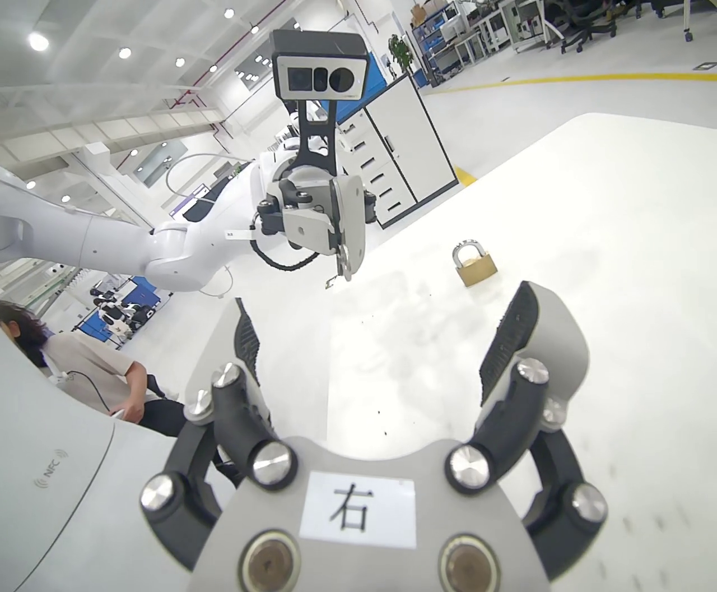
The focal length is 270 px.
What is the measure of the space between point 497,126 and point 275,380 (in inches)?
119.60

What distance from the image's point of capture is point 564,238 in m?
0.31

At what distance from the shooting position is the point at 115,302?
3.99m

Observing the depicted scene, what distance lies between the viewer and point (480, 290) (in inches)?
13.30

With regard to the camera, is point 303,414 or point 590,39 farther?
point 590,39

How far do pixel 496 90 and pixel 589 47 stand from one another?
41.20 inches

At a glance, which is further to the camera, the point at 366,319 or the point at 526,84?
the point at 526,84

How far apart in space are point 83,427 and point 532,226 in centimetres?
61.2

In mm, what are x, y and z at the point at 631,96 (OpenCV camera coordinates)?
(1888, -1329, 1743)

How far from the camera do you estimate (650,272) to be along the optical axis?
0.751 ft

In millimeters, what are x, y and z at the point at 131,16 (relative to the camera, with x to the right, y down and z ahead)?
(-3154, -3586, 3096)

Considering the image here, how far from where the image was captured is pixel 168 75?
15.035 ft

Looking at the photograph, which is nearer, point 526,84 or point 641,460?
point 641,460

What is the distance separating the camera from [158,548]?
242mm

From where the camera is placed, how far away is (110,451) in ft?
0.93

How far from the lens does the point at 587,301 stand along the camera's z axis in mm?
247

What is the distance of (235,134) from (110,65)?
2275 millimetres
